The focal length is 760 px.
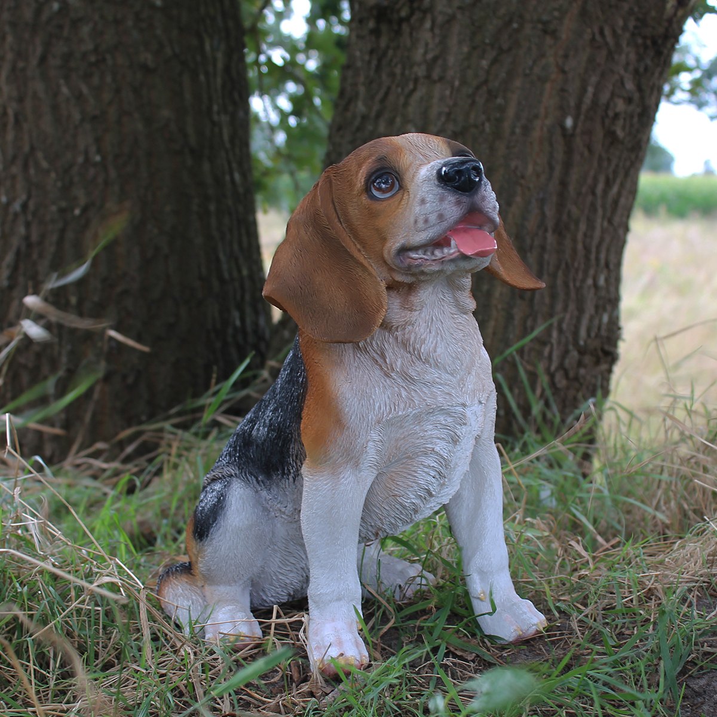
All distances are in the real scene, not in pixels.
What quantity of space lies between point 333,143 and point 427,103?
0.45 m

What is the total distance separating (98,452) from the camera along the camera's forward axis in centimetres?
337

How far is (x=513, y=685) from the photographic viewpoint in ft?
3.60

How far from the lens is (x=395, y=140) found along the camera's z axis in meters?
1.59

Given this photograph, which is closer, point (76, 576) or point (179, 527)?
point (76, 576)

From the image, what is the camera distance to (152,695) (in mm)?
1576

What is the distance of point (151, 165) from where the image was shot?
10.5 feet

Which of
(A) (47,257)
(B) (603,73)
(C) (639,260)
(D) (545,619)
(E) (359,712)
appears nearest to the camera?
(E) (359,712)

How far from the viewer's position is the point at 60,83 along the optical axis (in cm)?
308

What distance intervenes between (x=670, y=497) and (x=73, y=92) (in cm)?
272

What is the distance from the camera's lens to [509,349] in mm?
2777

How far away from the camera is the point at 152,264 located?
10.7 feet

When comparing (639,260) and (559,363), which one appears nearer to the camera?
(559,363)

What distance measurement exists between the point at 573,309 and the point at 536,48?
0.97 meters

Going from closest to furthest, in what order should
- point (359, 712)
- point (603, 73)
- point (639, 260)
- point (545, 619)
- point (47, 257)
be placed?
1. point (359, 712)
2. point (545, 619)
3. point (603, 73)
4. point (47, 257)
5. point (639, 260)

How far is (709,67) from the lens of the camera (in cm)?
378

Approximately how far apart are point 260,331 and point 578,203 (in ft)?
5.22

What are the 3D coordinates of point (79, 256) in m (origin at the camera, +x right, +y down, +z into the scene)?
(-1.19, -0.44, 3.24)

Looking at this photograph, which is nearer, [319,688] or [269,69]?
[319,688]

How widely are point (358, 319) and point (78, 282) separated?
2.08 metres

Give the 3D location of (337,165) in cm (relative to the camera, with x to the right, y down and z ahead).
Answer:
(-5, -41, 162)

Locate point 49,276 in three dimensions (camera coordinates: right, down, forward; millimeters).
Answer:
(-1313, -347, 3234)

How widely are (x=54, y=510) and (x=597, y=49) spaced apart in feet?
8.82
